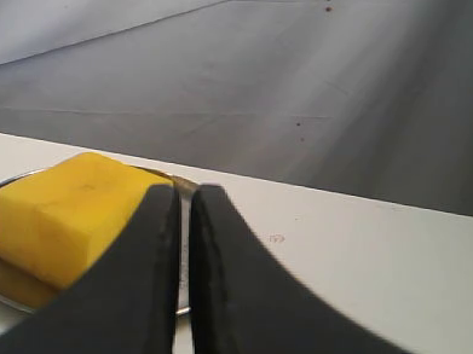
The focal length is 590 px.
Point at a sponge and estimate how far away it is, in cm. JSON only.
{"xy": [62, 213], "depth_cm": 46.5}
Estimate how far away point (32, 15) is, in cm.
123.6
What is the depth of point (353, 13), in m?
1.184
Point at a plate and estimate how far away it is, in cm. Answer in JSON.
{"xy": [7, 284], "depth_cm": 46.6}
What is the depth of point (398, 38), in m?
1.192
